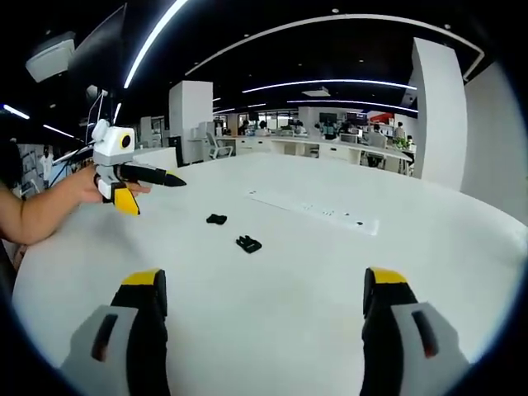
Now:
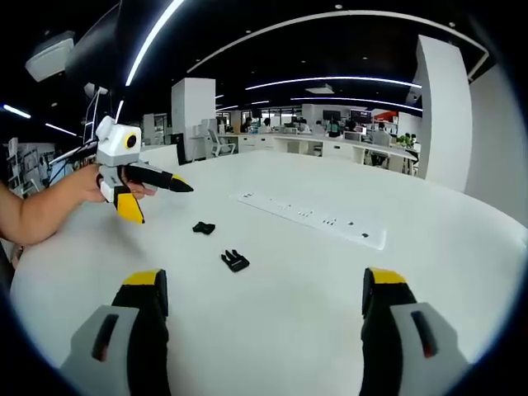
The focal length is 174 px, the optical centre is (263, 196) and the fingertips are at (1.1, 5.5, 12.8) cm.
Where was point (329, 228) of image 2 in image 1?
[328, 218]
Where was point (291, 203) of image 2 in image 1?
[294, 198]
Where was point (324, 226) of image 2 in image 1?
[323, 216]
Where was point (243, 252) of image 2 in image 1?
[255, 237]
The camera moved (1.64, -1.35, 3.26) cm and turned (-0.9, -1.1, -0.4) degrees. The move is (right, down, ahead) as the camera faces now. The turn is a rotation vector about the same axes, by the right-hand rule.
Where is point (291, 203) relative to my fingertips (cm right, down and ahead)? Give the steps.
Same point in image 1: (294, 198)
Lens distortion: small
Corrected for the turn = (294, 198) rotated by (0.9, 1.1, 0.4) degrees = (297, 195)
Parallax in y = 195 − 203 = -8 px, too small to triangulate
Estimated depth ≈ 31.2 cm
Right of the camera = (x − centre x) × depth / focal length = (291 − 263) × 31.2 / 174 = 5.0 cm
Down from the camera = (y − centre y) × depth / focal length = (203 − 196) × 31.2 / 174 = 1.3 cm
Offset = (right, down, depth) − fingertips = (5.0, 1.3, 31.2) − (1.1, 5.5, 12.8) = (3.9, -4.2, 18.4) cm
Is that point where the fingertips would close? no
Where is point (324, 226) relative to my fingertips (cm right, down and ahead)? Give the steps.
Same point in image 1: (323, 216)
Lens distortion: small
Corrected for the turn = (323, 216) rotated by (0.9, 1.1, 0.4) degrees = (327, 214)
Parallax in y = 214 − 226 = -12 px
Pixels from centre = 214 − 196 = 18 px
Depth = (focal length × move down − pixels from centre × move ahead) / parallax = (174 × (-1.35) − 18 × 3.26) / (-12) = (-234.9 − 58.68) / (-12) = -293.58 / (-12) = 24.5 cm
Right of the camera ≈ 9.1 cm
Down from the camera ≈ 4.4 cm
Offset = (right, down, depth) − fingertips = (9.1, 4.4, 24.5) − (1.1, 5.5, 12.8) = (8.0, -1.1, 11.7) cm
Is that point where the fingertips would close? no
